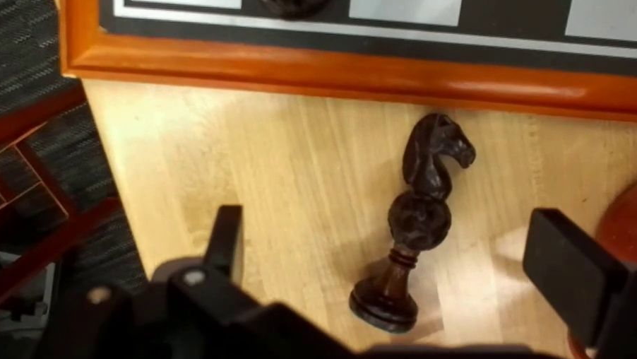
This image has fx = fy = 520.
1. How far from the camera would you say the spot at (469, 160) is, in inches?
about 8.2 in
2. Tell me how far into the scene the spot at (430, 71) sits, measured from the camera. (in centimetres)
about 20.0 cm
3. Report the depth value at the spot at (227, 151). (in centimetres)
about 22.2 cm
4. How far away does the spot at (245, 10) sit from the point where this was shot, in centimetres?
about 18.7 cm
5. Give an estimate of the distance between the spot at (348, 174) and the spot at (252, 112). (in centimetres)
about 5.0 cm
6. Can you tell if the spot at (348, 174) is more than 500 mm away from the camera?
no
